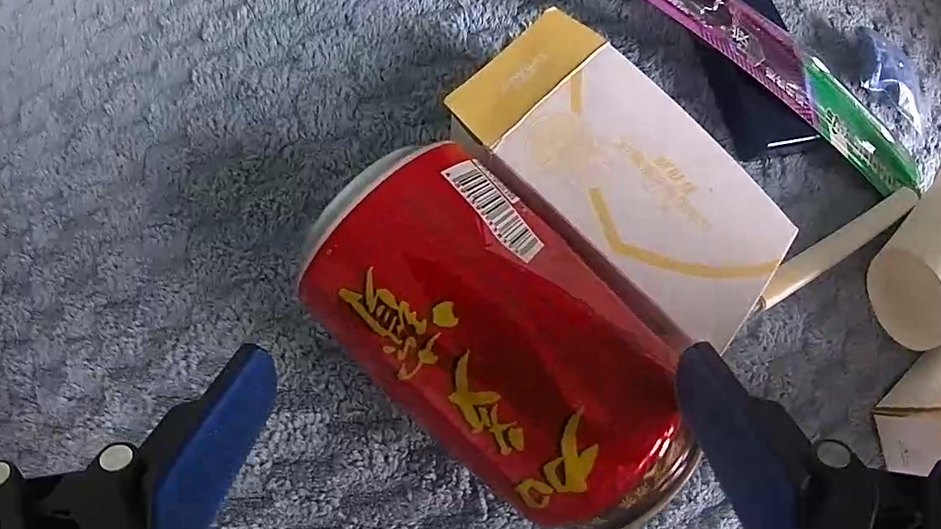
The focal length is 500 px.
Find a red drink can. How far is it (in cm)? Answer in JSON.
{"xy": [468, 311], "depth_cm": 10.1}
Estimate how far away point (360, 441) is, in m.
0.15
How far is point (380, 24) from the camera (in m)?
0.19
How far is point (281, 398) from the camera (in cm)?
15.0
